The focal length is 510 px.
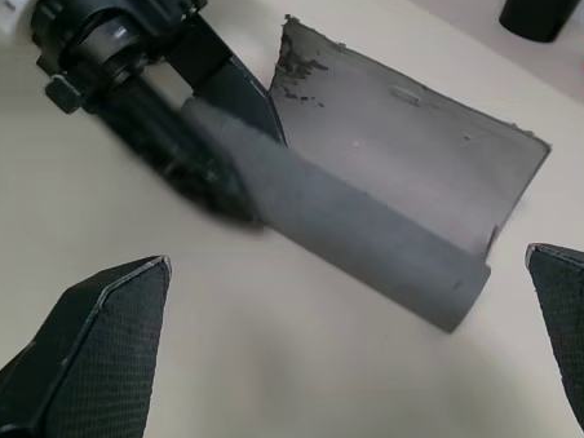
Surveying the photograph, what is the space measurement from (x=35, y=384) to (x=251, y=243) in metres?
0.160

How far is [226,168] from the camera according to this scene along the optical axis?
0.216m

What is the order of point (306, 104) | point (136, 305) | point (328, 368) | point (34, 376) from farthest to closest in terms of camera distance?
1. point (306, 104)
2. point (328, 368)
3. point (136, 305)
4. point (34, 376)

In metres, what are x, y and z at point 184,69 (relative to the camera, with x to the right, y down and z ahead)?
(-0.049, -0.069, 0.237)

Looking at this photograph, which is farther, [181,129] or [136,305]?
[181,129]

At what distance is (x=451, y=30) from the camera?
1.569 feet

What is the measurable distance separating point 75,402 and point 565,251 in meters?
0.085

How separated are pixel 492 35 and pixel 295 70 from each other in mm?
312

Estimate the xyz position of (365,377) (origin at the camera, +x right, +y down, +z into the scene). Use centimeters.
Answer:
(2.6, 5.7, 18.1)

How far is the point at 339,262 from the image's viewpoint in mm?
218

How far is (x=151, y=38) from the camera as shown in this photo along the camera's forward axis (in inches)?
7.89

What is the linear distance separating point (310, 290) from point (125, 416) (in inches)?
5.39

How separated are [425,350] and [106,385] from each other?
0.149 metres

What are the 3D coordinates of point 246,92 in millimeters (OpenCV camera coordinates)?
(-21, -58, 236)

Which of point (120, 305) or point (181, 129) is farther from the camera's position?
point (181, 129)

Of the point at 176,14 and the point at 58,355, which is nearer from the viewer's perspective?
the point at 58,355

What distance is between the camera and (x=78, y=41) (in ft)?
0.628

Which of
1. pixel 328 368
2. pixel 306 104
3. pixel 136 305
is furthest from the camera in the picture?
pixel 306 104

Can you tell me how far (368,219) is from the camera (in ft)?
0.702

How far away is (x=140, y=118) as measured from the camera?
206 millimetres

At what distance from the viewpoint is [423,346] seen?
0.645 feet

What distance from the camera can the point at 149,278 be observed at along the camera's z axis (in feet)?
0.303

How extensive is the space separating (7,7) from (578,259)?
0.672 ft
